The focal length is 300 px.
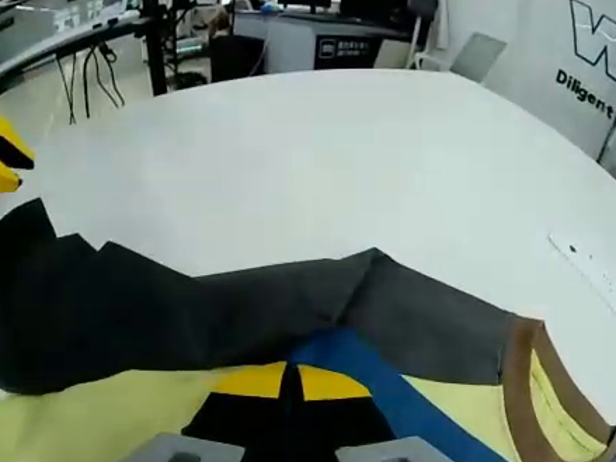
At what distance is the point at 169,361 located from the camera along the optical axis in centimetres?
11.0

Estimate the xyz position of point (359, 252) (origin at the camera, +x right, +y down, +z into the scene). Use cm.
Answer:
(3.2, 1.3, 17.9)

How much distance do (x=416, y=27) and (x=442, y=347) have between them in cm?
248.8

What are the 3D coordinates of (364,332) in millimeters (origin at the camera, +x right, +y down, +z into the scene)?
(27, 48, 134)

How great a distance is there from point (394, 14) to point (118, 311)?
2636 mm

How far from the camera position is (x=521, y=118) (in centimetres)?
51.8

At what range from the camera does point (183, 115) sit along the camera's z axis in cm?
30.2

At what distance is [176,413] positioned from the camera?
0.305ft

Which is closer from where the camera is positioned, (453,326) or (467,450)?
(467,450)

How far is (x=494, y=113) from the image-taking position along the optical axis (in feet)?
1.589

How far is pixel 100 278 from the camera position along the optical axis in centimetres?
12.8

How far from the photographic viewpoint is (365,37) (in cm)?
176.6

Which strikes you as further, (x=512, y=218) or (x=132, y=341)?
(x=512, y=218)

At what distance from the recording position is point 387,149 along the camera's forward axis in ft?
0.922

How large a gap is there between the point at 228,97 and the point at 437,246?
31.1 cm

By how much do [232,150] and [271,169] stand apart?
1.78 inches

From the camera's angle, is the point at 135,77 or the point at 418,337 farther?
the point at 135,77

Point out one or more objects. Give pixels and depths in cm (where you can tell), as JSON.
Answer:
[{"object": "grey chair", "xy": [476, 54], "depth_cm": 147.3}, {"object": "thin white strip", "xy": [594, 271]}]
